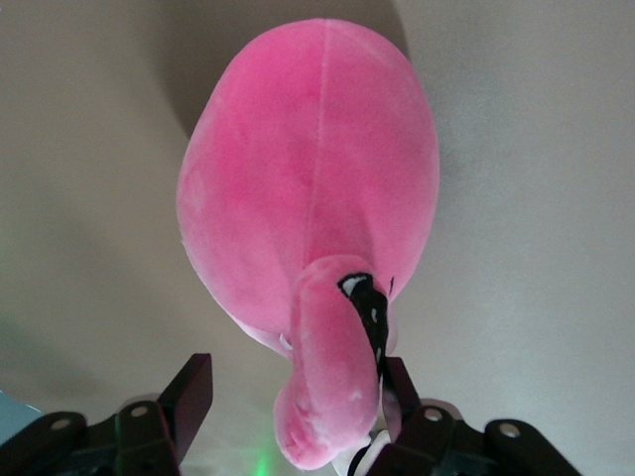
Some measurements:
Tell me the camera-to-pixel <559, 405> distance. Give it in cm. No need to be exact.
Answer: 47 centimetres
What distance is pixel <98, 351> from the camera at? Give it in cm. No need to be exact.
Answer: 52 centimetres
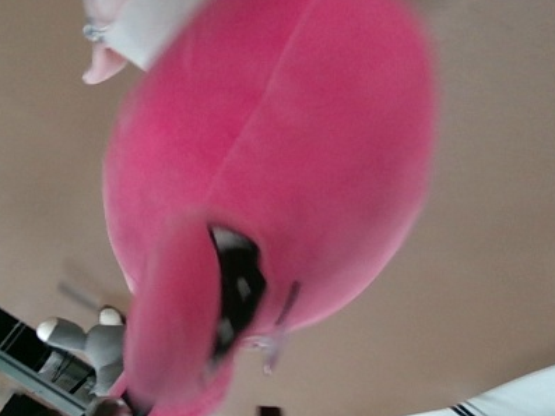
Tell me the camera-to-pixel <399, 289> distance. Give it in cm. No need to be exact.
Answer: 68 centimetres
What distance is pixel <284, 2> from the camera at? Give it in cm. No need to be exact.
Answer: 21 centimetres
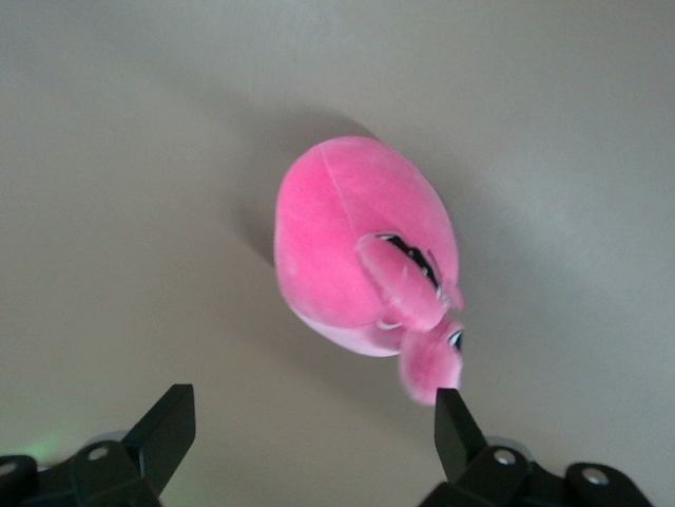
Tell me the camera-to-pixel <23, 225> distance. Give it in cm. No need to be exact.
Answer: 40 centimetres
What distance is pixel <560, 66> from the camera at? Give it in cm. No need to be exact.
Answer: 33 centimetres
